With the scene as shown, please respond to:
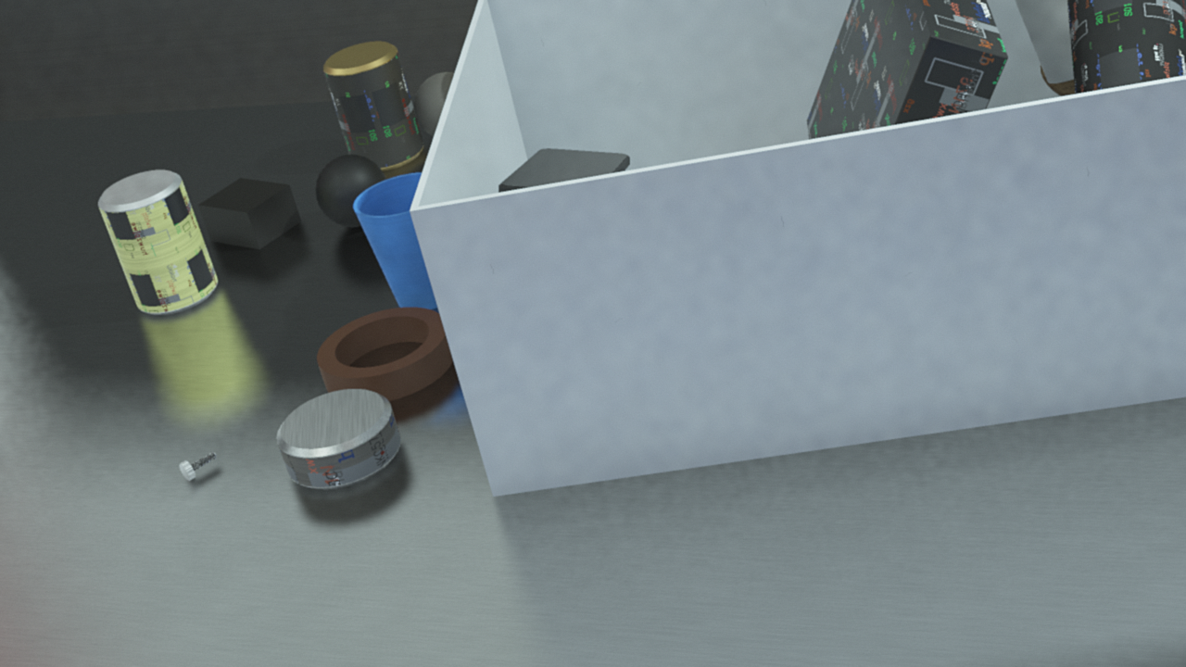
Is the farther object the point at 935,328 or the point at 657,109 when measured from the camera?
the point at 657,109

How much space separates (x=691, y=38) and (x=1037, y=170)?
17.81 inches

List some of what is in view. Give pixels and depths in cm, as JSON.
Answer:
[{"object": "can", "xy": [158, 242], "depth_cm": 153.3}, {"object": "bolt", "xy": [193, 467], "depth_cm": 131.5}]

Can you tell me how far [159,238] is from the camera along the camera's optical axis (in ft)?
5.027

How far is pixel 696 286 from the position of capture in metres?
1.121

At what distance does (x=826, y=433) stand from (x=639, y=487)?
12.9cm

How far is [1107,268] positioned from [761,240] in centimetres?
21.4

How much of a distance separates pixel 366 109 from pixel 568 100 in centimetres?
30.0

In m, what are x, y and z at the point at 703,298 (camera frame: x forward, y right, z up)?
(1.126, 0.070, 0.022)

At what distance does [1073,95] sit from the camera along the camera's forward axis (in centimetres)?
104.7

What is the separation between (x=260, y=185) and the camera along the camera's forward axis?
5.512ft

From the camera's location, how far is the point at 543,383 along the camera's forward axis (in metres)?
1.164

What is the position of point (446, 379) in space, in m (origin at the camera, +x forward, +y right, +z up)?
(1.365, -0.113, -0.035)

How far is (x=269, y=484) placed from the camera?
128.8 centimetres

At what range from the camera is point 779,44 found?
145.4 cm

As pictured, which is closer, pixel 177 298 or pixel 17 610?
pixel 17 610

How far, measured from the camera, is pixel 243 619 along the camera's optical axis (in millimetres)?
1151

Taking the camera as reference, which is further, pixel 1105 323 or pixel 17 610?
pixel 17 610
